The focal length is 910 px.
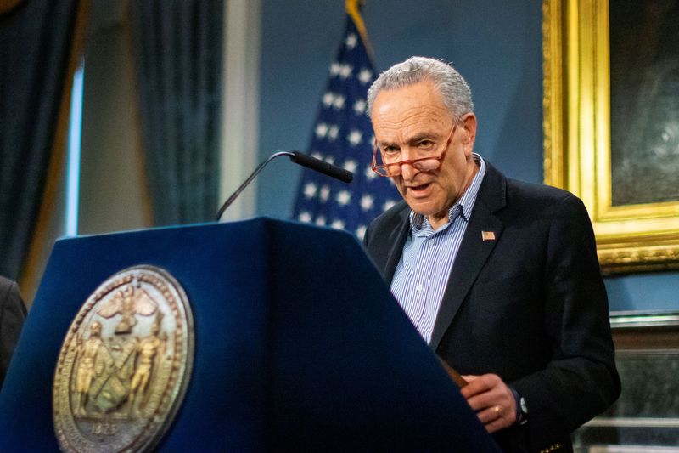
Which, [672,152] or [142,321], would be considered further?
[672,152]

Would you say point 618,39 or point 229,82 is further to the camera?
point 229,82

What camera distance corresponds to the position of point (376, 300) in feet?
4.14

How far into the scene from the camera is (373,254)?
2.54 metres

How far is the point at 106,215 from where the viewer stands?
20.1ft

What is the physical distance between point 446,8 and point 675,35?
1332 mm

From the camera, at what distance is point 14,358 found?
140 centimetres

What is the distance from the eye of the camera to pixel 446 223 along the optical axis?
241cm

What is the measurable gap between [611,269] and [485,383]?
2735 millimetres

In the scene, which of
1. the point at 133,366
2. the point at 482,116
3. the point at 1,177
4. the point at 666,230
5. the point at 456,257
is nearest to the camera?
the point at 133,366

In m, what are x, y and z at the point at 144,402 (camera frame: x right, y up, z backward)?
(-0.25, -0.22, -1.14)

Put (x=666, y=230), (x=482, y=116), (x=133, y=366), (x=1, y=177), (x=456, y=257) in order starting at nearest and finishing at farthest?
(x=133, y=366)
(x=456, y=257)
(x=666, y=230)
(x=482, y=116)
(x=1, y=177)

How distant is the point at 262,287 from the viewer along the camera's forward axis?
1.12m

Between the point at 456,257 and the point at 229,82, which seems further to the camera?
the point at 229,82

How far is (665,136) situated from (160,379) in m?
3.55

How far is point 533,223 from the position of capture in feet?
7.15

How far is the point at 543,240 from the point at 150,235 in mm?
1156

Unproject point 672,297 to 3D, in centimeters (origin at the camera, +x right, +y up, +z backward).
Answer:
(150, -32, -408)

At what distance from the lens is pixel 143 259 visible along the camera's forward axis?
1249 mm

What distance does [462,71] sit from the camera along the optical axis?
4.93m

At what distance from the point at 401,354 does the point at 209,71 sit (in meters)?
4.66

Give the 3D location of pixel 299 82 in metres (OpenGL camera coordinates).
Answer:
(-0.25, 0.88, -5.59)

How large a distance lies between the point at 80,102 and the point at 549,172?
343cm
